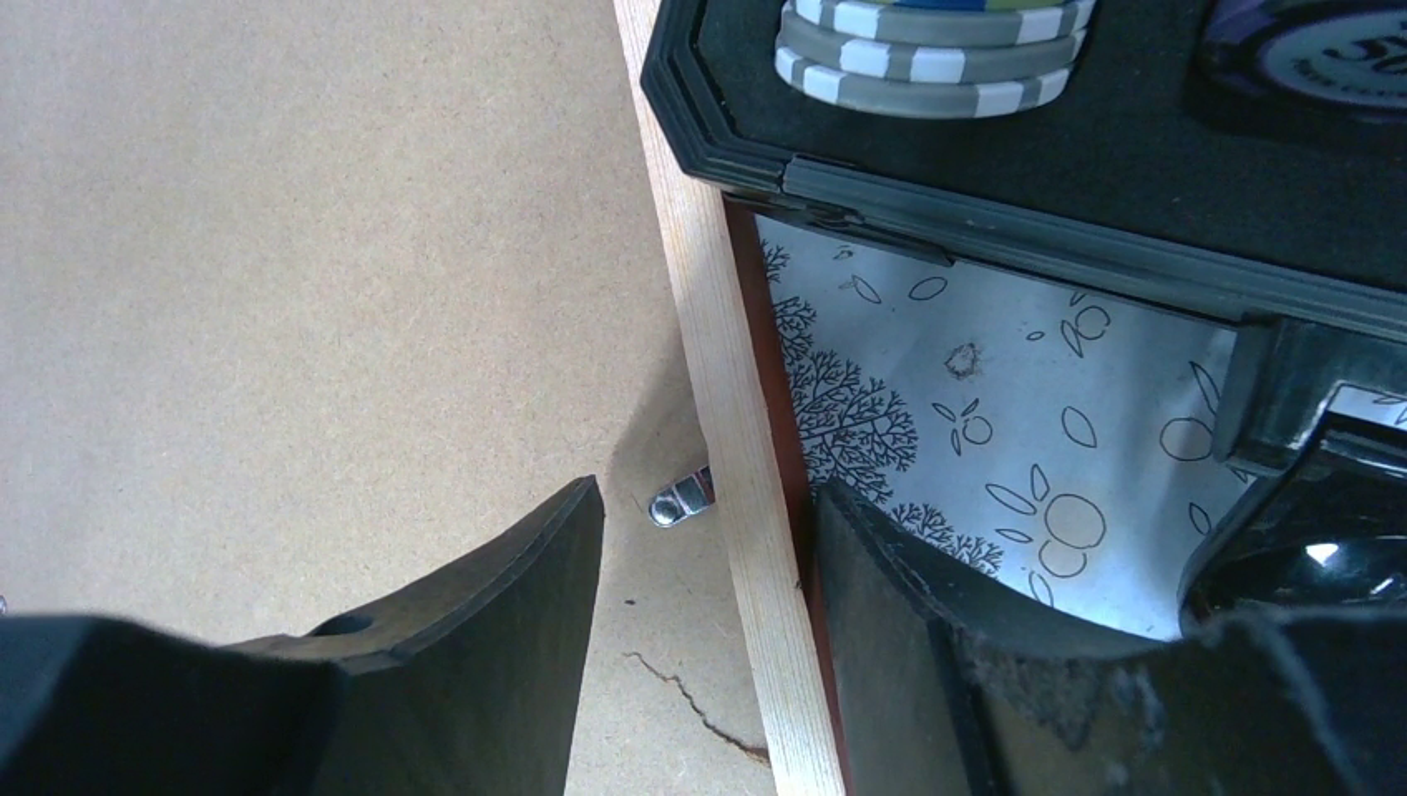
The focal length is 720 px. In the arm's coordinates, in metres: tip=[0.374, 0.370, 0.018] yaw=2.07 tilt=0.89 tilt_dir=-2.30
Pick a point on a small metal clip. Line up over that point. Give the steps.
Small metal clip: pixel (686, 498)
Spot straight below the gripper: (706, 494)
Error right in the picture ≈ -0.005 m
Error up in the picture ≈ -0.001 m
Picture right, in the arm's axes = (cos(yaw), sin(yaw)) = (cos(2.07), sin(2.07)) = (-0.479, 0.878)
Picture up, in the arm's axes = (-sin(yaw), cos(yaw)) = (-0.878, -0.479)
Move = error right * picture right + error up * picture up = -0.005 * (-0.479, 0.878) + (-0.001) * (-0.878, -0.479) = (0.003, -0.004) m
New position = tip + move = (0.374, 0.370) + (0.003, -0.004) = (0.377, 0.366) m
Length of the move = sqrt(0.003^2 + (-0.004)^2) = 0.005 m
Lined up before moving (within 0.02 m)? 0.005 < 0.02, so yes
